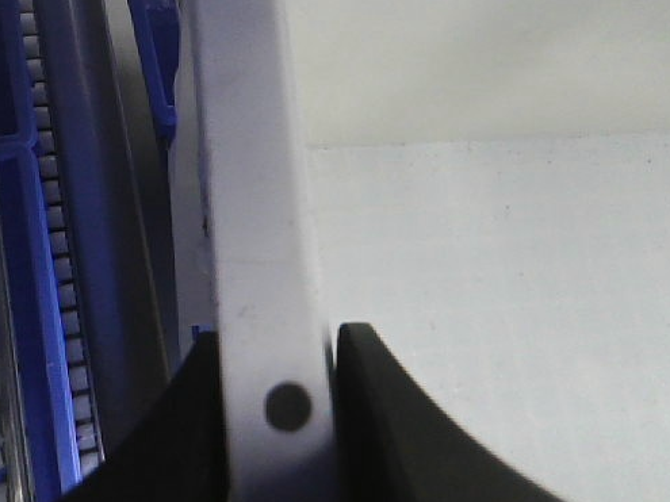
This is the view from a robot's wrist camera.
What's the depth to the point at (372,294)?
approximately 328 mm

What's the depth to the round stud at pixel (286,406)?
approximately 89 mm

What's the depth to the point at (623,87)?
approximately 322 mm

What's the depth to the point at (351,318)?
approximately 333 mm

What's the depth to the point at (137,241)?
approximately 357 mm

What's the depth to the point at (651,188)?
approximately 385 mm

